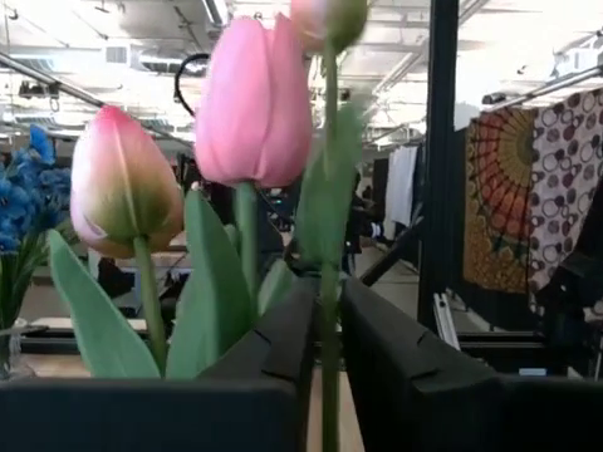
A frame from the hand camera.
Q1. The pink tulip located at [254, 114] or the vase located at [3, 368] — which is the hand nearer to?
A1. pink tulip

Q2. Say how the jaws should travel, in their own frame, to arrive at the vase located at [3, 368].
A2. left by 29.1 cm / down by 20.3 cm / forward by 22.1 cm

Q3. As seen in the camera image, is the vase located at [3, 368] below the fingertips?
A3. yes

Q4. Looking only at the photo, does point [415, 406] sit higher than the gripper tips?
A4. no

